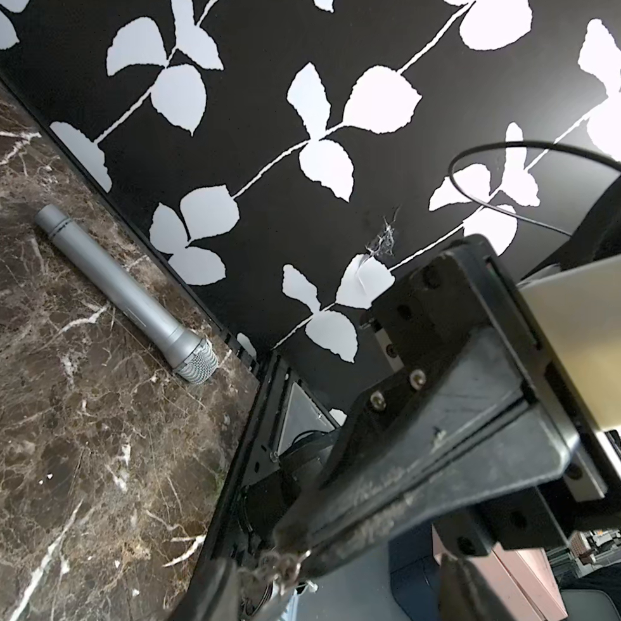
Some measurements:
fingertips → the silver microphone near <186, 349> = 42 centimeters
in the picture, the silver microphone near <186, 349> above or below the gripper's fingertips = above
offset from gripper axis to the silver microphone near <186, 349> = 17 centimeters to the left / 14 centimeters down
